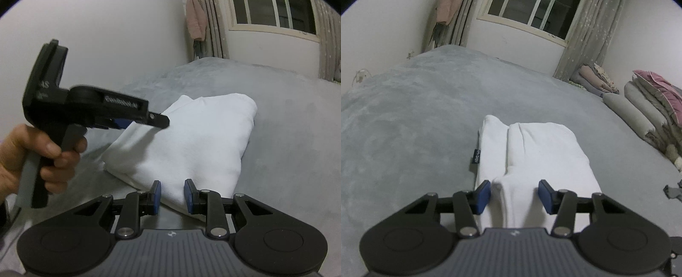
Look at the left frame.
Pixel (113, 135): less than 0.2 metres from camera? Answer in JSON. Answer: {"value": false}
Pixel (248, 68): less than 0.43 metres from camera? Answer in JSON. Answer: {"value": false}
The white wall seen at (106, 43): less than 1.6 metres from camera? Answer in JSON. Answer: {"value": true}
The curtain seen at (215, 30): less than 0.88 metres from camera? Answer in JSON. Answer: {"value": false}
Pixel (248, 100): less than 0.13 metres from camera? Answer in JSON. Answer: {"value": false}
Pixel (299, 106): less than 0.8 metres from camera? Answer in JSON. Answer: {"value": true}
